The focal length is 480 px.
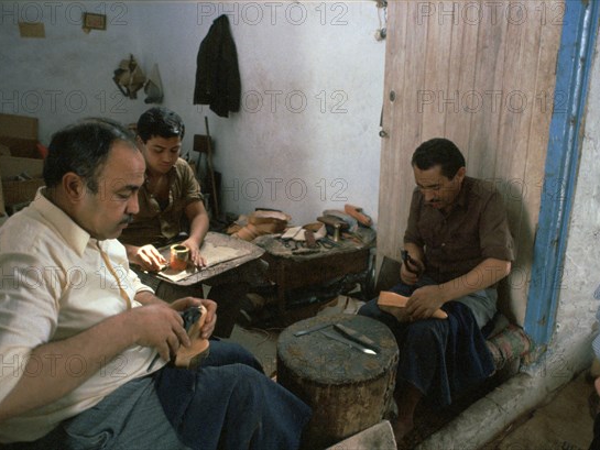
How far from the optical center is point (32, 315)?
1.33 m

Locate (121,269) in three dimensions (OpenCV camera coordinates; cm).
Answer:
(-74, 18, 203)

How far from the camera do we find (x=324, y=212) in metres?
4.85

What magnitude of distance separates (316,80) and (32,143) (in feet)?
14.4

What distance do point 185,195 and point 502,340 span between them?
87.5 inches

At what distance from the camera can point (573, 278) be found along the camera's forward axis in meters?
2.99

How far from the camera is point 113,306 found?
67.1 inches

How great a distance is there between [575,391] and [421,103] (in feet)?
7.29

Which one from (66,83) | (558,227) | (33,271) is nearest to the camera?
(33,271)

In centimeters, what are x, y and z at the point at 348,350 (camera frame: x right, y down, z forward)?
(22, 58, 223)

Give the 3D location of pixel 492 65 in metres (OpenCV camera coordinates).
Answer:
(1.12, -0.93, 2.80)

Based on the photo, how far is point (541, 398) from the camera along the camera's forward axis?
3150mm

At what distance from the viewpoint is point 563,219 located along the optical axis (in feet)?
9.02

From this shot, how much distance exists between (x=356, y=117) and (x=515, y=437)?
2.99m

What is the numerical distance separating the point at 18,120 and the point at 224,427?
6.54 metres

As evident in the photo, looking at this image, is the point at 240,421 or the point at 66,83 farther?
the point at 66,83

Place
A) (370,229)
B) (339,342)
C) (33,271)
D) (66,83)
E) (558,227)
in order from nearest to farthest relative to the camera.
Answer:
(33,271)
(339,342)
(558,227)
(370,229)
(66,83)

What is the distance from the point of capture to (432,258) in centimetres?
302

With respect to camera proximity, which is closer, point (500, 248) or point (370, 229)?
point (500, 248)

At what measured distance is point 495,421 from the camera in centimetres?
279

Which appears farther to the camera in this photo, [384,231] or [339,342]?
[384,231]

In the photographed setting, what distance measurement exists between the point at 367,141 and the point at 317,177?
0.82 metres

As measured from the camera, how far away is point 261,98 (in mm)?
5708
